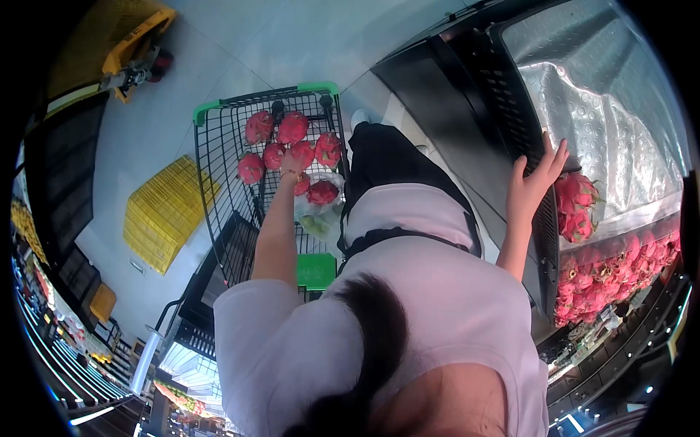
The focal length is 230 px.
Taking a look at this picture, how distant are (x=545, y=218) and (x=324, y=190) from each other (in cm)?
71.7

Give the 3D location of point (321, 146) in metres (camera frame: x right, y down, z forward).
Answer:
(-0.100, -0.248, 0.663)

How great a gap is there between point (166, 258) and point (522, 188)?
1309mm

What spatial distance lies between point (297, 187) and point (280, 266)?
19.71 inches

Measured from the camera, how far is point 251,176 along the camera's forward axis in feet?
2.158

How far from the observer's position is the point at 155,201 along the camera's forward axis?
73.4 centimetres

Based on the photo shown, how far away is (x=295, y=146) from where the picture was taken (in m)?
0.652

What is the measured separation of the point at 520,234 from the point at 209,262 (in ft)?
4.017

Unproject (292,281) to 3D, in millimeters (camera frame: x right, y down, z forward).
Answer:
(-90, 82, 315)

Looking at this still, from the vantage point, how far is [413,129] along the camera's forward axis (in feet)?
3.701

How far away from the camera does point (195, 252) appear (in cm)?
155.9

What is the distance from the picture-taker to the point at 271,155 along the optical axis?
2.182ft

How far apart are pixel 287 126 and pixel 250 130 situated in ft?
0.396

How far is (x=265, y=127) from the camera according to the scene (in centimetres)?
60.6

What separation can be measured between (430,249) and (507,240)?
0.174 meters

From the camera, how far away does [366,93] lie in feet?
3.234

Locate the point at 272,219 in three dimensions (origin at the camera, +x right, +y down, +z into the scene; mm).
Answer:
(-152, -12, 401)

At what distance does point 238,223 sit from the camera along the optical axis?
1.075 metres
